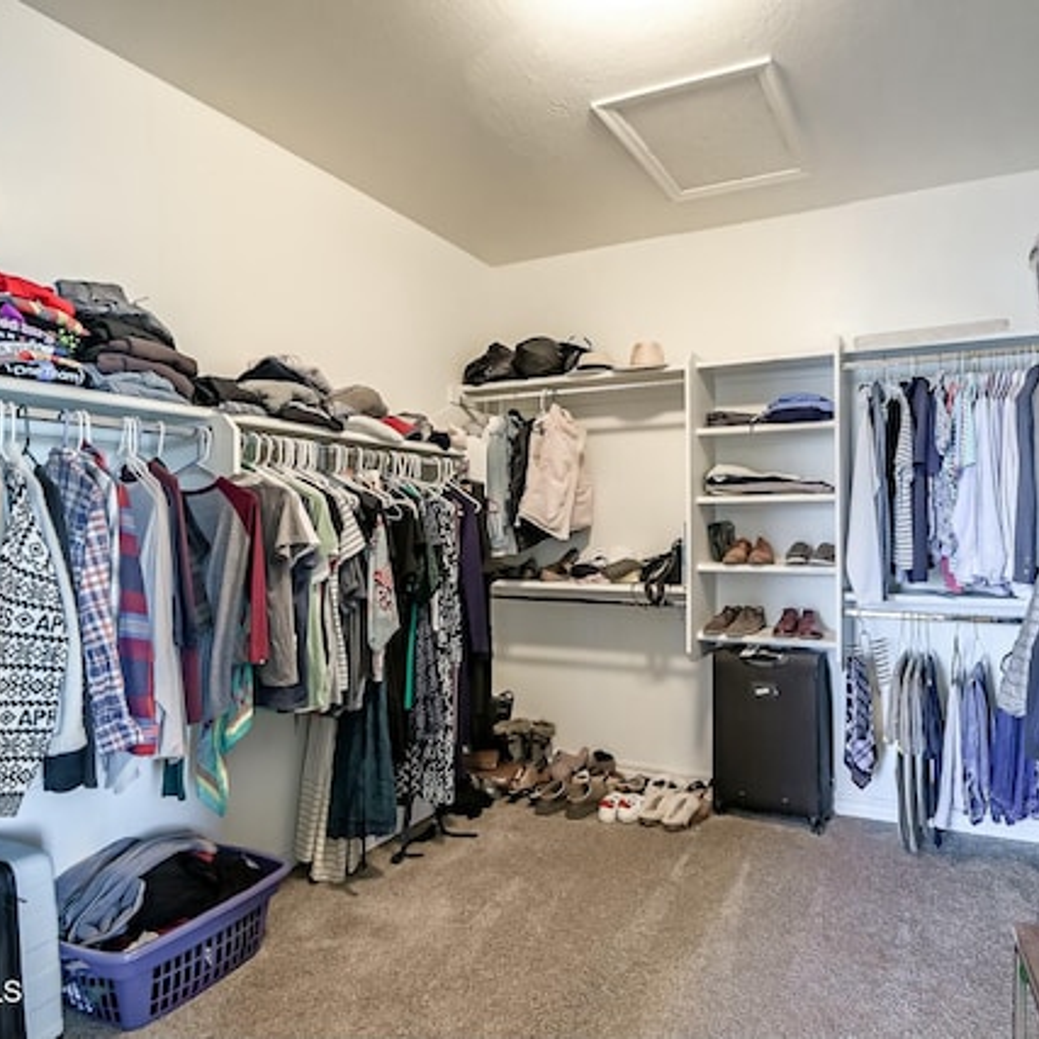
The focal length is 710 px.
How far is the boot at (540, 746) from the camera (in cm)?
352.3
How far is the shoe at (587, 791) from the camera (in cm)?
318.4
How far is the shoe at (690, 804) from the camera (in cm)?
301.8
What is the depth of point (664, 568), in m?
3.156
